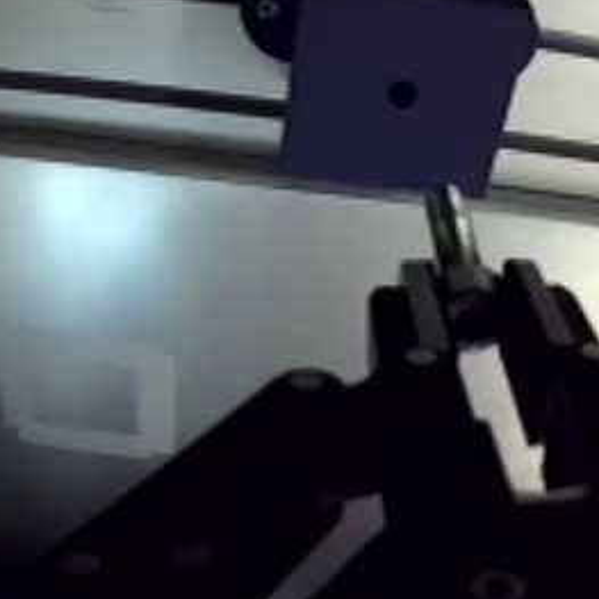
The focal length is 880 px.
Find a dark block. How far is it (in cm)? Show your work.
Location: (417, 26)
Edge pixels: (294, 45), (518, 72)
Span in the image = sqrt((518 - 294)**2 + (72 - 45)**2) = 226 px
Real span ~ 7.4 cm
Depth = focal length * real span / span in the image = 880 * 7.4 / 226 = 28.8 cm
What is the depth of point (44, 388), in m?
0.459
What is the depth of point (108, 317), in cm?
42.7
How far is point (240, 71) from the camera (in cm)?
36.0
